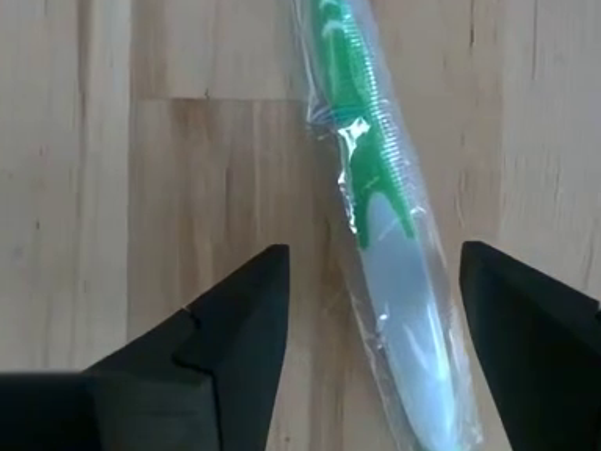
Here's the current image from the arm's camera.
Compute the displacement from the fingertips to the green handle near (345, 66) in the end-effector frame. 8 millimetres to the left, 38 millimetres up, 17 millimetres forward
Which way, and how far, should the hand shift sideways to be centered on the green-and-white toothbrush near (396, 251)? 3 millimetres to the right
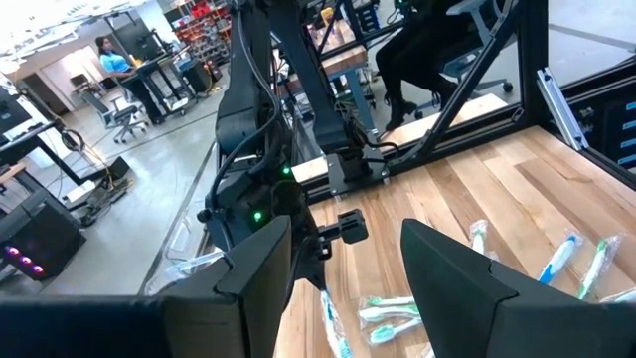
Compute the displacement from the fingertips to the toothbrush near (385, 332) in the end-effector frame. 73 millimetres to the right, 267 millimetres down, 225 millimetres forward
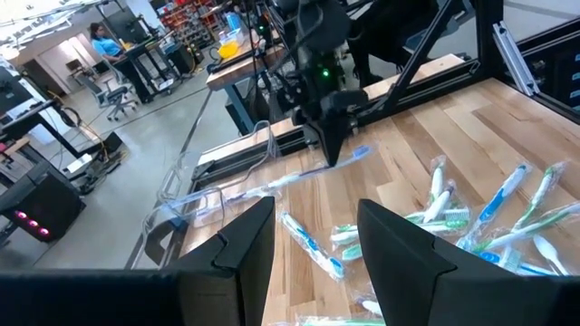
Compute the displacement from the fingertips to the toothbrush near (327, 262) in the end-effector frame. 41 millimetres to the right, 226 millimetres down, 261 millimetres forward
